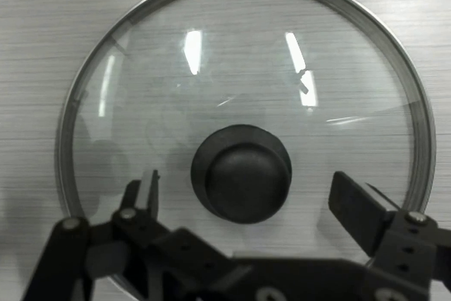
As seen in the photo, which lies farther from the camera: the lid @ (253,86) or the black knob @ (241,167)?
lid
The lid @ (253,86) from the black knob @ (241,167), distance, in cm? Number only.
7.2
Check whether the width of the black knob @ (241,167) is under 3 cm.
no
